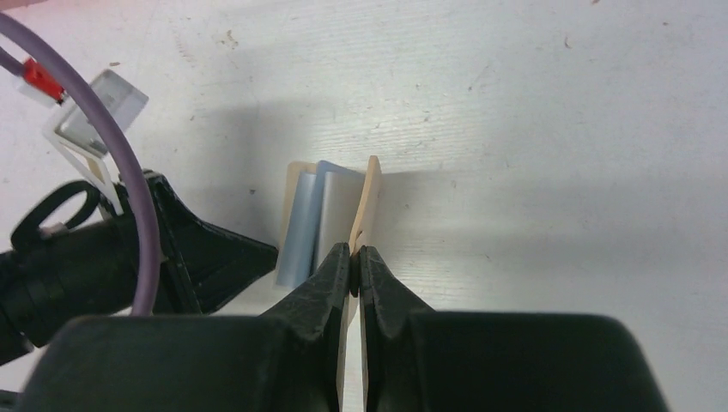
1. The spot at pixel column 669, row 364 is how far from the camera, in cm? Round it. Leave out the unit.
24
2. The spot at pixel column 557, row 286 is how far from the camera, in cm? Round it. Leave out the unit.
26
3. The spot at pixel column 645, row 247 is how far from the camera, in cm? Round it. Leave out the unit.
24
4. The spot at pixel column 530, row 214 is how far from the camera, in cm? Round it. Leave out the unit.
26
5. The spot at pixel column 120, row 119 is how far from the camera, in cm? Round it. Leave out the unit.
20
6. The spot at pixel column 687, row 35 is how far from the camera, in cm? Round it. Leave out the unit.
22
